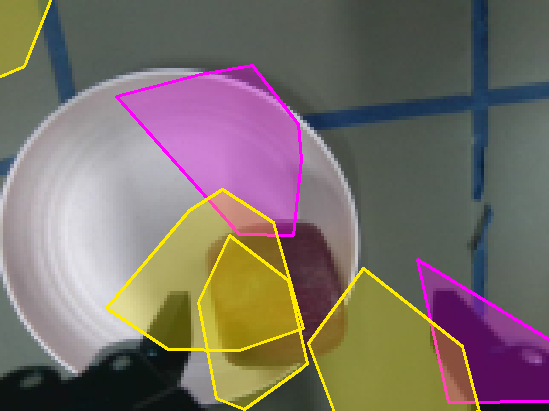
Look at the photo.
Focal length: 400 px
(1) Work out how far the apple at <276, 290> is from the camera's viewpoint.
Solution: The z-distance from the camera to the apple at <276, 290> is 181 millimeters.
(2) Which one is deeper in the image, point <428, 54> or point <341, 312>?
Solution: Out of point <341, 312> and point <428, 54>, the one further from the camera is point <428, 54>.
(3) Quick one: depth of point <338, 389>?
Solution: Point <338, 389> is at a depth of 287 millimeters.
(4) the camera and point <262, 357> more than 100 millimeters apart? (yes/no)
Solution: Yes
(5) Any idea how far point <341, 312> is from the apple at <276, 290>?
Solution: The estimated distance from the apple at <276, 290> to point <341, 312> is 33 millimeters.
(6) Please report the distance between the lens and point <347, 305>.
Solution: Point <347, 305> lies at roughly 270 millimeters from the camera.
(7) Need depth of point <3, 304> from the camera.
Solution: Relative to the camera, point <3, 304> sits at a depth of 251 millimeters.
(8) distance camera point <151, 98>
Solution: Seen from the camera, point <151, 98> lies at a depth of 213 millimeters.
